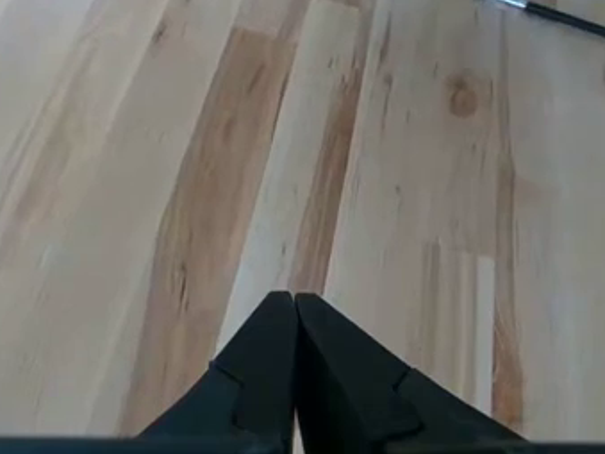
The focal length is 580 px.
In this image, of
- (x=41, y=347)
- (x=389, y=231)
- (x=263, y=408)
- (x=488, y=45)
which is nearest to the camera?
(x=263, y=408)

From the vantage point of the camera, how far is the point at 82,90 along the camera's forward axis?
0.315 meters

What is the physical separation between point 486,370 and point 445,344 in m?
0.022

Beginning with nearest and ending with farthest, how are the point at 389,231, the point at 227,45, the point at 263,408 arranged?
the point at 263,408 < the point at 389,231 < the point at 227,45

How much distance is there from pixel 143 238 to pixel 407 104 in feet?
0.591

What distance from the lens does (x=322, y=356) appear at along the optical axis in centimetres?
8.1

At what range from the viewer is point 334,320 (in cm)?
9.3

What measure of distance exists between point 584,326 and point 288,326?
0.867 feet

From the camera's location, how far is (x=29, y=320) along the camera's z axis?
0.249 metres

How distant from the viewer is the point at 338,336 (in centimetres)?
8.7

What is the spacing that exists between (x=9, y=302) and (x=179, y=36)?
189mm

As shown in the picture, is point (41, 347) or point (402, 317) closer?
point (41, 347)

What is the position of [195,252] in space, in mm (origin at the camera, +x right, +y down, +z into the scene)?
(-53, 13, 282)

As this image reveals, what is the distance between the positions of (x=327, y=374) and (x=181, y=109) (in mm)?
268

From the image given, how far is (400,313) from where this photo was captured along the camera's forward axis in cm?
29.0

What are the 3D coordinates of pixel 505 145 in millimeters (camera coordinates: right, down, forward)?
(121, -49, 358)

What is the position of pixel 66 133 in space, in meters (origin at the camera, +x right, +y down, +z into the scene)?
(-0.127, -0.050, 0.300)

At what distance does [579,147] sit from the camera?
1.211 ft

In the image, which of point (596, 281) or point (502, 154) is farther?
point (502, 154)

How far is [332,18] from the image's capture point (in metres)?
0.383

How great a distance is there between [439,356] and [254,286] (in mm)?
95

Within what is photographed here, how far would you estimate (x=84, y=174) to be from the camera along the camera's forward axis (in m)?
0.290

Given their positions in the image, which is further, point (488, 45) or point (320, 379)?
point (488, 45)
